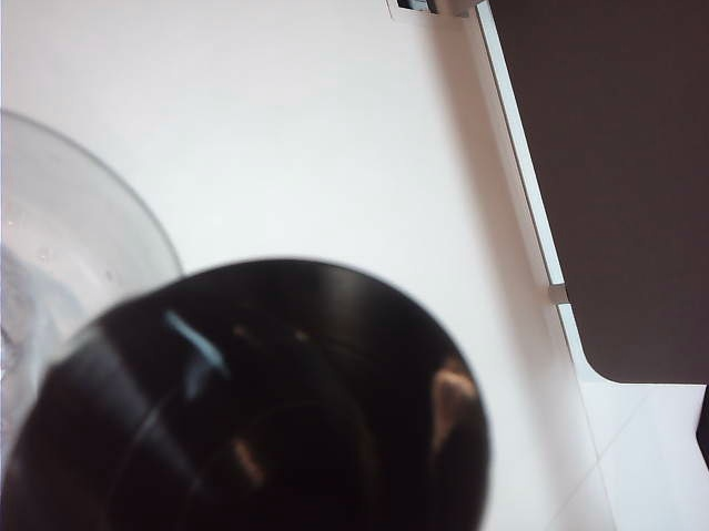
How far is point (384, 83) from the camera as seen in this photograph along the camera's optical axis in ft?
1.426

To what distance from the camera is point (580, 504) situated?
543mm

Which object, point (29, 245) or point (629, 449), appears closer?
point (29, 245)

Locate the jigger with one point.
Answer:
(266, 409)

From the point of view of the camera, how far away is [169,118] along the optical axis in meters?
0.298

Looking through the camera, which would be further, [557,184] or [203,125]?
[557,184]

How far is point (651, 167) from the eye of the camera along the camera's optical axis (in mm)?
457

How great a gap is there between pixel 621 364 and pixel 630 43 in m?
0.312

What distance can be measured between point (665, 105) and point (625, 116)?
33mm

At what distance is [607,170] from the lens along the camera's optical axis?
19.08 inches

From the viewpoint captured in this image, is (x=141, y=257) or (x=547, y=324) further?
(x=547, y=324)

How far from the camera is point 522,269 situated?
0.538m

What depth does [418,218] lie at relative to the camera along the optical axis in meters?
0.436

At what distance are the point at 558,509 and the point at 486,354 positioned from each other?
0.189 m

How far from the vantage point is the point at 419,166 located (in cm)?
44.9

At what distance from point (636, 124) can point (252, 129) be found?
0.348 metres

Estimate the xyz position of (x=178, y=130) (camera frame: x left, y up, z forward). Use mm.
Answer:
(104, 80, 300)

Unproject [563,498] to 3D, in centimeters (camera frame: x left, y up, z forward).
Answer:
(-21.6, -24.1, 52.2)
